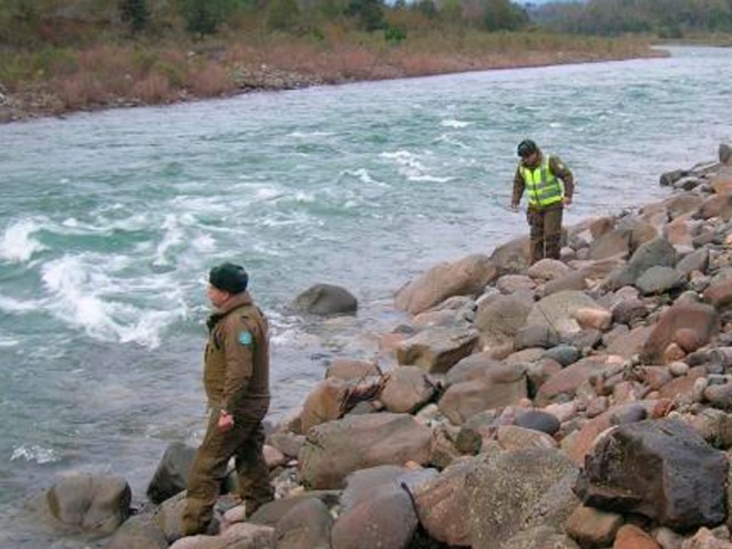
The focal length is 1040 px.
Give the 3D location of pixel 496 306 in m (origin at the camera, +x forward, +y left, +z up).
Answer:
(11.28, -1.41, -0.34)

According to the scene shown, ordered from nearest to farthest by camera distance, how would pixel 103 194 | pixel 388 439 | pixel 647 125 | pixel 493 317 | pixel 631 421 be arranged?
pixel 631 421 → pixel 388 439 → pixel 493 317 → pixel 103 194 → pixel 647 125

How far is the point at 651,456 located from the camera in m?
4.96

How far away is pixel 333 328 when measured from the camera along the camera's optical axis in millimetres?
12564

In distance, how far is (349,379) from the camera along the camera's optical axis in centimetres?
986

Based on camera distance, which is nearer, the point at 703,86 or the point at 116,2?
the point at 703,86

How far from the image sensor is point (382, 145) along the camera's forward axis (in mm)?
27077

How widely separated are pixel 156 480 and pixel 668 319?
162 inches

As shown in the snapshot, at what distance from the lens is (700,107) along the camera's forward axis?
35.8 m

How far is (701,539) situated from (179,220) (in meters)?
14.3

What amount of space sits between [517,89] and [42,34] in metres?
24.3

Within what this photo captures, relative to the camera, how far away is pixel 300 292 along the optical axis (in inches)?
551

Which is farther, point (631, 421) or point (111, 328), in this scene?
point (111, 328)

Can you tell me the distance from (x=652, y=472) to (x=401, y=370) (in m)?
4.51

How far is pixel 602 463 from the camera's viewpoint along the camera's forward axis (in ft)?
17.0

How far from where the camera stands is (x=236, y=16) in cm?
6447

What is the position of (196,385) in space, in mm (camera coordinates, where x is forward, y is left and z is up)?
(10600, 1720, -1130)

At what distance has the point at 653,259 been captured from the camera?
1106cm

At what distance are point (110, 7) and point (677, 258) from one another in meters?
53.5

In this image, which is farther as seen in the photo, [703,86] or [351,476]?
[703,86]

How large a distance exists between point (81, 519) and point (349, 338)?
5053mm

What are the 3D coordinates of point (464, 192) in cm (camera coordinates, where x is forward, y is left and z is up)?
(2127, -201, 168)

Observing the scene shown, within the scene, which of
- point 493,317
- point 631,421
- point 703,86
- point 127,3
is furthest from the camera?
point 127,3
